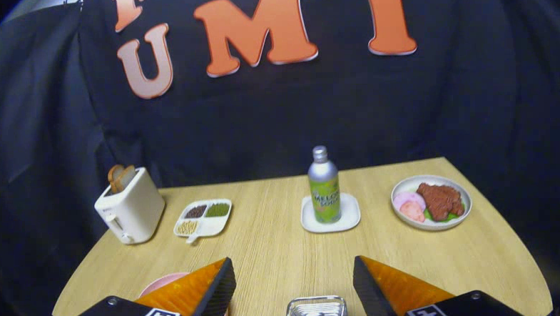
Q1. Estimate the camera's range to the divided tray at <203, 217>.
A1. 611 mm

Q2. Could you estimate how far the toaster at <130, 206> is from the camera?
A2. 515 mm

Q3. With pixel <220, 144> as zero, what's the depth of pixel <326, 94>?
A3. -156 mm

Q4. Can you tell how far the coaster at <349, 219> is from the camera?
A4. 506 mm

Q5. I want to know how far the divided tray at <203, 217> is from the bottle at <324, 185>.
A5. 363 mm

